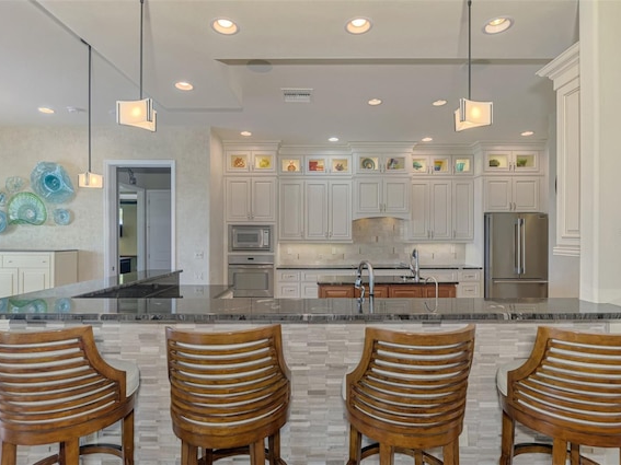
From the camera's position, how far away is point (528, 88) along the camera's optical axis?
11.2 ft

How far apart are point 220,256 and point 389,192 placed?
2804 mm

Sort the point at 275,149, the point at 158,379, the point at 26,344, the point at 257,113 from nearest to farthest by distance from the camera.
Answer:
the point at 26,344 < the point at 158,379 < the point at 257,113 < the point at 275,149

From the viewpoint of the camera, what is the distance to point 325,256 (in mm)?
6002

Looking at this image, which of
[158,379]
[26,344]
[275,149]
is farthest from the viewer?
[275,149]

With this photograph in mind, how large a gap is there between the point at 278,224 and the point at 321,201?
78cm

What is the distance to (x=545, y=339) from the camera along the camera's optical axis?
1.45m

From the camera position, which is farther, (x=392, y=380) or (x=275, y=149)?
(x=275, y=149)

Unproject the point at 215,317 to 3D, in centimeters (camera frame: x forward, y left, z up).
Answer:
(160, 44, -39)

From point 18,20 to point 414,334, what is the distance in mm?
3106

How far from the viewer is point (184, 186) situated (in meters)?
4.60

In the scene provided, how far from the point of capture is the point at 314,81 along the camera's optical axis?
10.6ft

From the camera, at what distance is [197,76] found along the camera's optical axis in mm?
2751

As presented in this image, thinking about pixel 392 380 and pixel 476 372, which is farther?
pixel 476 372

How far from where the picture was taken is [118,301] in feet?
6.25

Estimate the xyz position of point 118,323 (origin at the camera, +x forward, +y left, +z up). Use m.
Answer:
(1.80, 0.99, -0.47)

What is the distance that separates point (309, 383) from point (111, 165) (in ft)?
13.9

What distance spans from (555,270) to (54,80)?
17.5 feet

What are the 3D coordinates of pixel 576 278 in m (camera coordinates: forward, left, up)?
(3.49, -2.63, -0.46)

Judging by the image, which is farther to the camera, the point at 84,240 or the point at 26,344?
the point at 84,240

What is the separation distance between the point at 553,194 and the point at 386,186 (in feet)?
7.55

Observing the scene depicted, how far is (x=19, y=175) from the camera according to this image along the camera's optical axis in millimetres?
4624

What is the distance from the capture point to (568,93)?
2.13m
